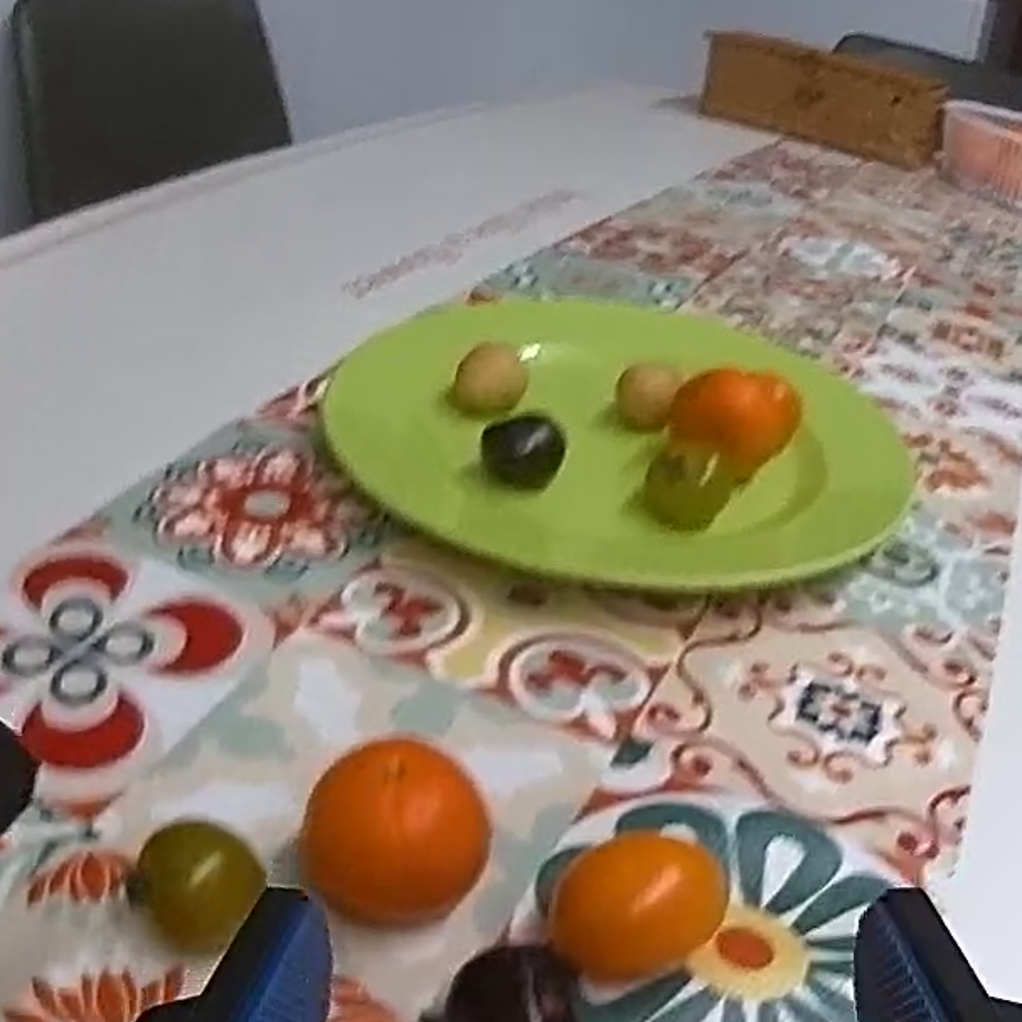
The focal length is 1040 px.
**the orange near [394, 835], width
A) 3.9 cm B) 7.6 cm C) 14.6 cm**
A

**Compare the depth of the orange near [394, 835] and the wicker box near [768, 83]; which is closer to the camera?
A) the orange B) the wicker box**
A

